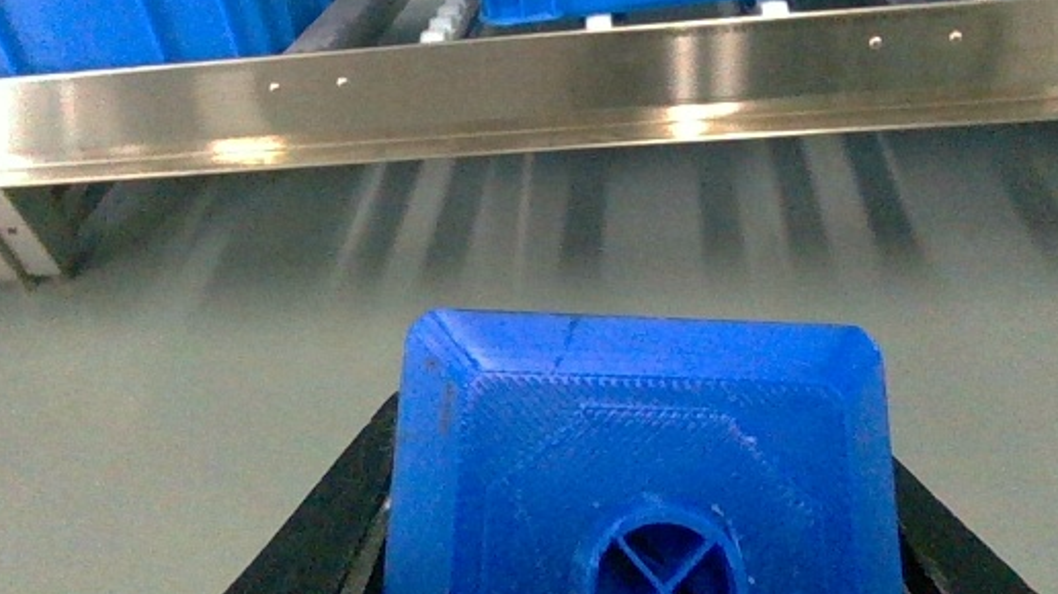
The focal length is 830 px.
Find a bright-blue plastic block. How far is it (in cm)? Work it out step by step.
Position in the image: (640, 502)
Edge pixels: (392, 499), (892, 499)
Size in pixels = 892 - 392 = 500 px
Real size: about 4.2 cm
Distance = focal length * real size / size in pixels = 830 * 4.2 / 500 = 7.0 cm
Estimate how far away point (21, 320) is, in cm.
102.5
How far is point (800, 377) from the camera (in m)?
0.07
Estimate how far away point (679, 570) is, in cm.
6.4
